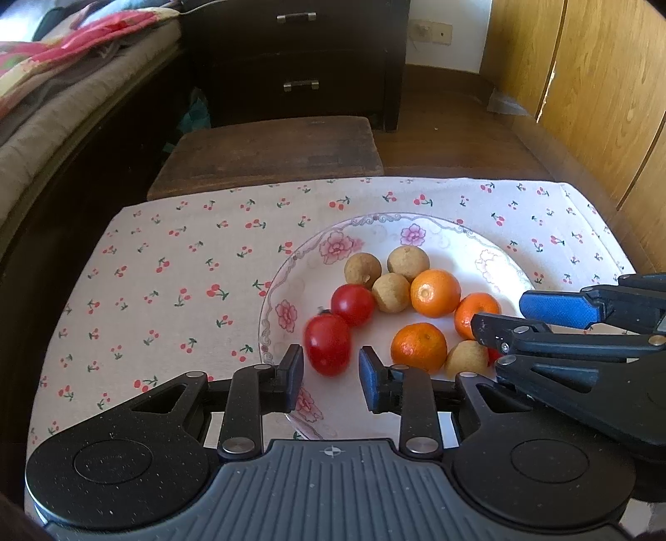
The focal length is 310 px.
Looking through the camera, the plate located at (433, 233) is about 22.9 cm away.
A string stretched from the spot at pixel (174, 295) to the plate located at (433, 233) would measure 21.0 cm.
From the viewpoint of this photo, the spot at pixel (552, 387) is 7.0 cm away.
The spot at pixel (159, 200) lies at roughly 30.4 cm from the camera.
